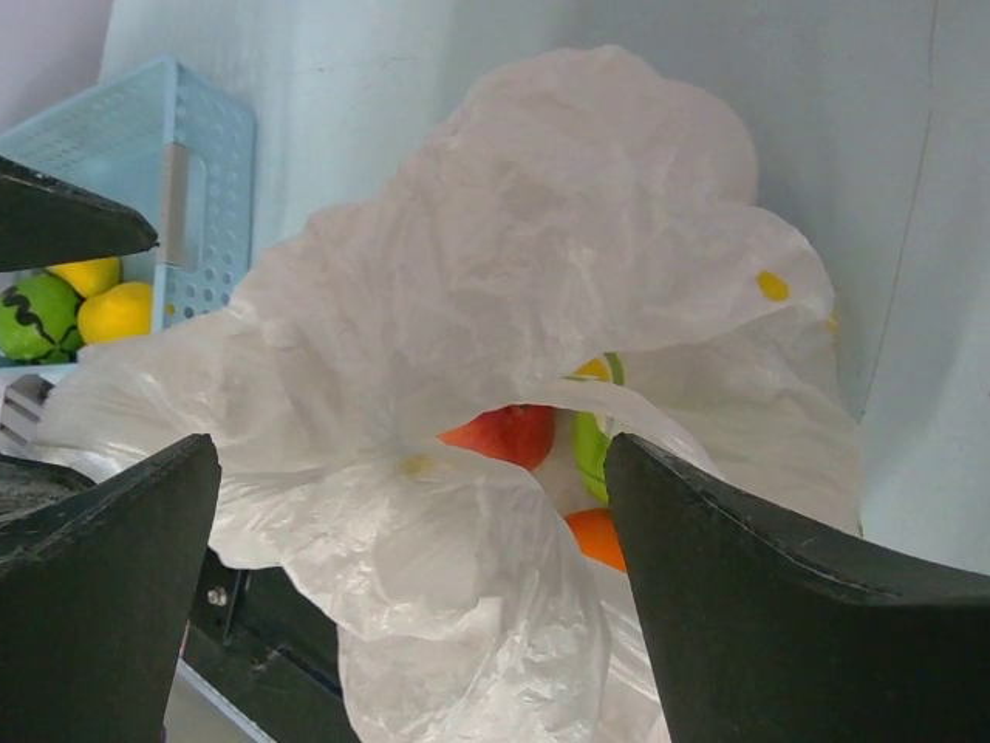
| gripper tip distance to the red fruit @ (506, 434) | 7.2 inches |
